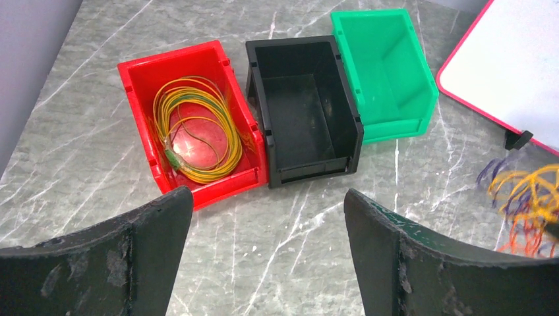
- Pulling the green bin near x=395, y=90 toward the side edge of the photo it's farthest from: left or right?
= left
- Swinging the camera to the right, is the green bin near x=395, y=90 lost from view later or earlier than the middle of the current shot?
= later
